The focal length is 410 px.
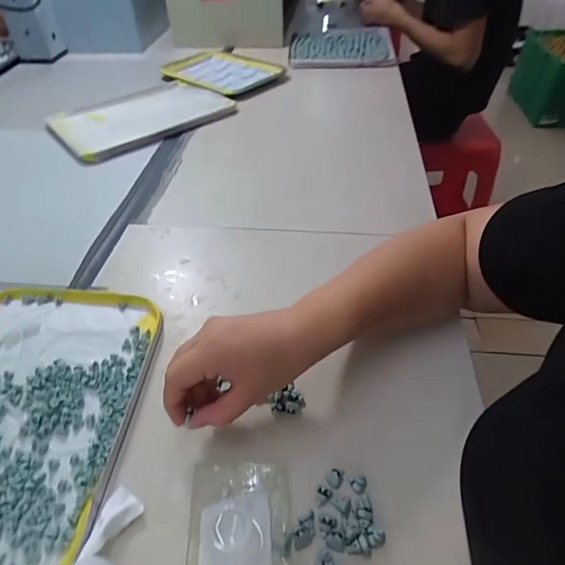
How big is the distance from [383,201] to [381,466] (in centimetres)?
112.8

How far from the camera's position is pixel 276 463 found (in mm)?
306

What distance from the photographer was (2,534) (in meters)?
0.27

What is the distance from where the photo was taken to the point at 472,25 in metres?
1.05

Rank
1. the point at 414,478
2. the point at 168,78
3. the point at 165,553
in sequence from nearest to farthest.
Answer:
1. the point at 165,553
2. the point at 414,478
3. the point at 168,78

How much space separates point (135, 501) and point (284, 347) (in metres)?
0.15

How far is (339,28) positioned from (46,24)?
0.76 m

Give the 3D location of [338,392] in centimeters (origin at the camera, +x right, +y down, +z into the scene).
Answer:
(4.8, 9.5, 34.9)

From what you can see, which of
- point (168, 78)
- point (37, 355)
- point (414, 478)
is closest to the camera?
point (414, 478)

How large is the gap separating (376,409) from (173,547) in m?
0.18

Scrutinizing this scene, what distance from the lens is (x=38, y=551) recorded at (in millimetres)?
258

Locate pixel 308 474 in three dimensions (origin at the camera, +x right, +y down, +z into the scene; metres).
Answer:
(0.019, 0.145, 0.301)

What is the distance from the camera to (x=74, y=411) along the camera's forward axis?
0.34 metres

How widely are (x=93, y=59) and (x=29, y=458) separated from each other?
1128 mm

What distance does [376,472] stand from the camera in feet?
0.98

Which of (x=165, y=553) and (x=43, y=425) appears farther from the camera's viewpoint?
(x=43, y=425)

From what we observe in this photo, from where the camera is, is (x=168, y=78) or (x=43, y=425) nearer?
(x=43, y=425)

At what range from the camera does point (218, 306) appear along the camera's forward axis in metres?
0.43

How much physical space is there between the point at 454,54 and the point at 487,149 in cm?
32.5

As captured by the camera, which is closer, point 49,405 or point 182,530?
point 182,530

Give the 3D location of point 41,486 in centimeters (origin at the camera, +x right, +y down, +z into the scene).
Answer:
(-17.9, 15.2, 28.9)

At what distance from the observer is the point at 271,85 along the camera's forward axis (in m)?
0.89

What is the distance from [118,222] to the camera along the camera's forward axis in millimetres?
573
